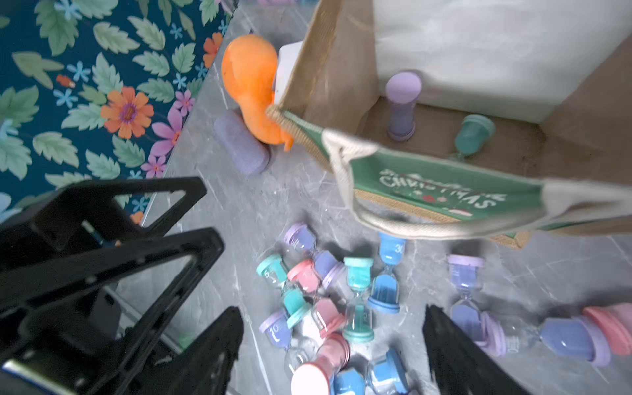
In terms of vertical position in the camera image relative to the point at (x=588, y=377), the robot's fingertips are further up.
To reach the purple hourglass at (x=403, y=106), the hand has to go right.
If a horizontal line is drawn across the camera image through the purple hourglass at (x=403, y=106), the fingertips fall below it.
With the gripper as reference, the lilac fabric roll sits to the left.
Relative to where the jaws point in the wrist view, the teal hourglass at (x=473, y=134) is 2.0 cm up.
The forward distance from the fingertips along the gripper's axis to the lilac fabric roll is 35.2 cm.
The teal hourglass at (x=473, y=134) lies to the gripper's right.
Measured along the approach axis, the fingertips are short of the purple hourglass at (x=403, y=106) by 23.4 cm.
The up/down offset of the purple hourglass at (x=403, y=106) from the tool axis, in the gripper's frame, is 5.5 cm up.
